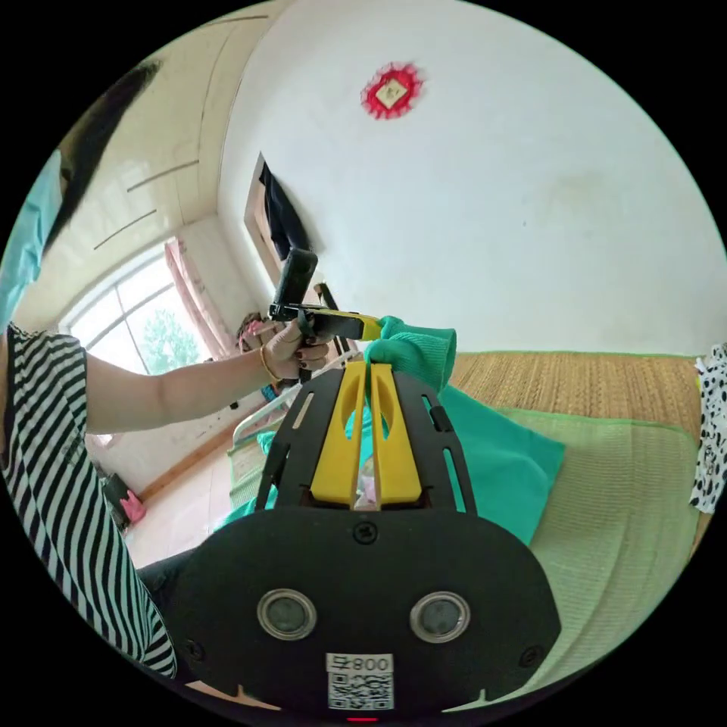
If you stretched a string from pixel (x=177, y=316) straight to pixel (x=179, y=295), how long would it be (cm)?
35.9
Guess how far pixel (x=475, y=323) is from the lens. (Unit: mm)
799
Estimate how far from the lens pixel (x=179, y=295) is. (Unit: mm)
2611
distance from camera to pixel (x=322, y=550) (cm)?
4.0
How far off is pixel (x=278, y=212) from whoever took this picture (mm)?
1286
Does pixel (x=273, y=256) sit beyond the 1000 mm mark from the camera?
Yes.
